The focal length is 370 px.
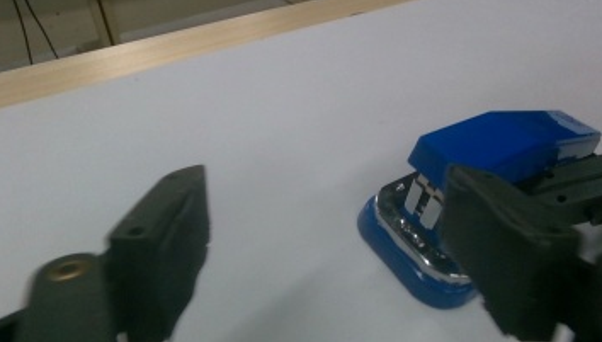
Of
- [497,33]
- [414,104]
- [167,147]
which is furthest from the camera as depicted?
[497,33]

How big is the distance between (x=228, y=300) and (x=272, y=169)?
0.08 meters

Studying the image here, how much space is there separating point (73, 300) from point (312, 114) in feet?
0.63

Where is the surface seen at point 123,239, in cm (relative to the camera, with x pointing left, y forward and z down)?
(3.3, 6.8, 1.3)

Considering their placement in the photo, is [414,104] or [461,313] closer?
[461,313]

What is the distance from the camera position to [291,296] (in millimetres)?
148

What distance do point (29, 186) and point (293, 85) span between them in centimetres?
16.8

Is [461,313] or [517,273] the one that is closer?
[517,273]

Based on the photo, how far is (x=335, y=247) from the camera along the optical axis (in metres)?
0.17

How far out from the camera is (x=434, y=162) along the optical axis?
12.5cm

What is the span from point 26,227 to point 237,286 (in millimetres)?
103

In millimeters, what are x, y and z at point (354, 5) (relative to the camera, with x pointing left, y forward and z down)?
(-63, 434, -195)

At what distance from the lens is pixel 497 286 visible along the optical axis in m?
0.07

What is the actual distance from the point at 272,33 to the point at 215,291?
29.4 centimetres

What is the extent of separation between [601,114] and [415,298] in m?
0.21

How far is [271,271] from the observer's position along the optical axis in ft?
0.51

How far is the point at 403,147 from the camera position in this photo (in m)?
0.22

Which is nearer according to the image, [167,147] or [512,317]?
[512,317]

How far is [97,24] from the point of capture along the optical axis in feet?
3.87

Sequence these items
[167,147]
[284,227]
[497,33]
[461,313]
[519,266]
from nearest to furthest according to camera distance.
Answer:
[519,266] < [461,313] < [284,227] < [167,147] < [497,33]

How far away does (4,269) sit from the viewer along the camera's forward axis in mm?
148

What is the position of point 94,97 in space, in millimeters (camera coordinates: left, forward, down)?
(136, 238, -48)

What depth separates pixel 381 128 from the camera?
230mm
